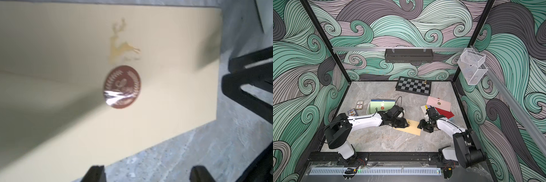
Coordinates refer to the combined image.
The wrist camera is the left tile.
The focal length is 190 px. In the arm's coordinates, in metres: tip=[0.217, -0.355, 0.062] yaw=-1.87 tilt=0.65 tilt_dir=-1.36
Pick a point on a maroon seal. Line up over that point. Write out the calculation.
Maroon seal: pixel (121, 87)
Spot straight below the gripper: (107, 128)
Error right in the image ≈ 0.012 m
Error up in the image ≈ 0.027 m
Image right, in the arm's axes = (cos(yaw), sin(yaw)) = (cos(-1.87), sin(-1.87)) = (-0.295, -0.956)
Image up, in the arm's axes = (-sin(yaw), cos(yaw)) = (0.956, -0.295)
Move = error right * image right + error up * image up = 0.012 * (-0.295, -0.956) + 0.027 * (0.956, -0.295) = (0.022, -0.019) m
Target = tip + move = (0.217, -0.355) + (0.022, -0.019) = (0.239, -0.374) m
Length of the move = sqrt(0.022^2 + (-0.019)^2) = 0.029 m
Lined up already (within 0.02 m)? 0.029 >= 0.02, so no
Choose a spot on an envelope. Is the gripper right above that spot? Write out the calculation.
Envelope: pixel (26, 68)
Spot straight below the gripper: (107, 128)
Error right in the image ≈ -0.046 m
Error up in the image ≈ 0.047 m
Image right, in the arm's axes = (cos(yaw), sin(yaw)) = (cos(-1.87), sin(-1.87)) = (-0.295, -0.956)
Image up, in the arm's axes = (-sin(yaw), cos(yaw)) = (0.956, -0.295)
Move = error right * image right + error up * image up = -0.046 * (-0.295, -0.956) + 0.047 * (0.956, -0.295) = (0.059, 0.030) m
Target = tip + move = (0.217, -0.355) + (0.059, 0.030) = (0.276, -0.325) m
Length of the move = sqrt(0.059^2 + 0.030^2) = 0.066 m
Lined up (within 0.02 m)? 0.066 >= 0.02, so no
